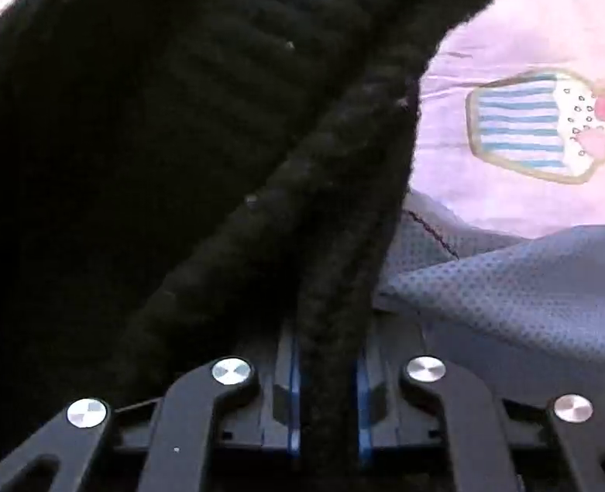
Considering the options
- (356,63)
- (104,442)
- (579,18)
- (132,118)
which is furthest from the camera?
(579,18)

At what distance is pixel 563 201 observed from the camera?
0.24m

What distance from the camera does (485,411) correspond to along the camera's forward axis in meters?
0.07

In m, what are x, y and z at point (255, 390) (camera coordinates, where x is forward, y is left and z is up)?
(0.086, 0.009, -0.027)

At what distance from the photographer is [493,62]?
0.30 metres

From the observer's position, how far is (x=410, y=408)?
0.08 metres

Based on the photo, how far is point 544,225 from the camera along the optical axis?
237 mm

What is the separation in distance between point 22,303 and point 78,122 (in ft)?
0.22

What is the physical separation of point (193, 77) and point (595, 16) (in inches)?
14.60

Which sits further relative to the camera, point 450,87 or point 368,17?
point 450,87

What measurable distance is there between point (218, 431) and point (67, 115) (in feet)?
0.32

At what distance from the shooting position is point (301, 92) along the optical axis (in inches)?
3.74

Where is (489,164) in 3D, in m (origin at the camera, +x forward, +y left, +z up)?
(0.264, -0.110, 0.046)

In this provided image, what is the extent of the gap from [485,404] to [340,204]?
0.05m

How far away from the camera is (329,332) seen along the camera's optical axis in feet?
0.31

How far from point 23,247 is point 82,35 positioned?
0.07 metres

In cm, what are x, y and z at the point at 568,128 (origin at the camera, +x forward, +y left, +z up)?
(25.9, -16.7, 6.8)

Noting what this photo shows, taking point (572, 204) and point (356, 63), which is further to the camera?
point (572, 204)

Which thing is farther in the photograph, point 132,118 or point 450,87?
point 450,87

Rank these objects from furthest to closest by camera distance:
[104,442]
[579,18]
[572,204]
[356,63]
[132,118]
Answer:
[579,18] > [572,204] > [132,118] > [356,63] > [104,442]

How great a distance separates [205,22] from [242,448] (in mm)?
93

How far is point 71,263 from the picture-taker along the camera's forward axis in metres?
0.14

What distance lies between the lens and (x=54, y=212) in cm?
13.5
